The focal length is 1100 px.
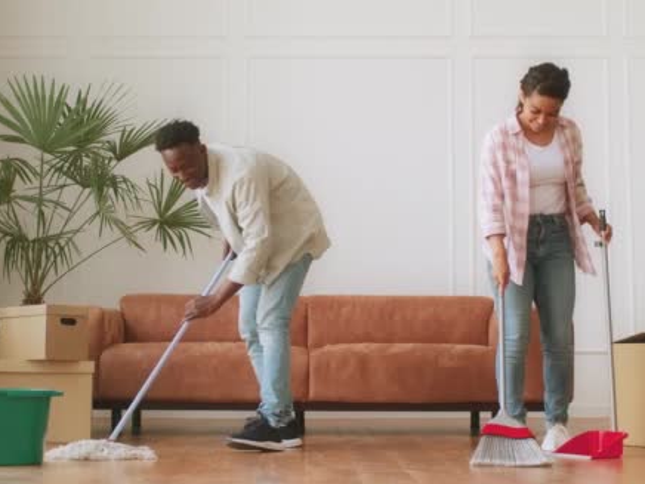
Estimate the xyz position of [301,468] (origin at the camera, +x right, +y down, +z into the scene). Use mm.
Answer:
(-55, 581, 2814)

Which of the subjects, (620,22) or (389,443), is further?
(620,22)

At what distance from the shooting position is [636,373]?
12.2ft

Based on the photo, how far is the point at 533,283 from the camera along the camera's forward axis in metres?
3.28

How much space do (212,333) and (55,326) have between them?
1199 millimetres

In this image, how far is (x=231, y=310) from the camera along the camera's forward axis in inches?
194

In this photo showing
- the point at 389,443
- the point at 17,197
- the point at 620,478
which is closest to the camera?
the point at 620,478

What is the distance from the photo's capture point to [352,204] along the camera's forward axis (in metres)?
5.51

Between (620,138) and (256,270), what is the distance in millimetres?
2904

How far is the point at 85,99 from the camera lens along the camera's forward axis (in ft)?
16.1

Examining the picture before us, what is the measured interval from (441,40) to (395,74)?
290mm

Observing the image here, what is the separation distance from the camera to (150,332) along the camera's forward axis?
490 centimetres

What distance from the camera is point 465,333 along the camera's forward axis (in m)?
4.88

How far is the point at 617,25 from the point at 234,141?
79.5 inches

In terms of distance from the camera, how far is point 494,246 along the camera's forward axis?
10.4 ft

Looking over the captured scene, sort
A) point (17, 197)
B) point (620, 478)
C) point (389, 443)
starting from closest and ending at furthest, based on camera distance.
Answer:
point (620, 478) < point (389, 443) < point (17, 197)

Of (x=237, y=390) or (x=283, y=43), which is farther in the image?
(x=283, y=43)

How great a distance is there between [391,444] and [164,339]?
1.51m

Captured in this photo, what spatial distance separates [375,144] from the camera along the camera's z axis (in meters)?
5.53

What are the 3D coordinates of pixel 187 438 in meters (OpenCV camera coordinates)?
(-0.49, 0.71, 3.94)

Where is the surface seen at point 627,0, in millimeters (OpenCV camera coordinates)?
(1543, -1218, 5566)

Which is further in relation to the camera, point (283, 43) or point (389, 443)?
point (283, 43)

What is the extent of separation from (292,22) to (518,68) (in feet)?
3.83
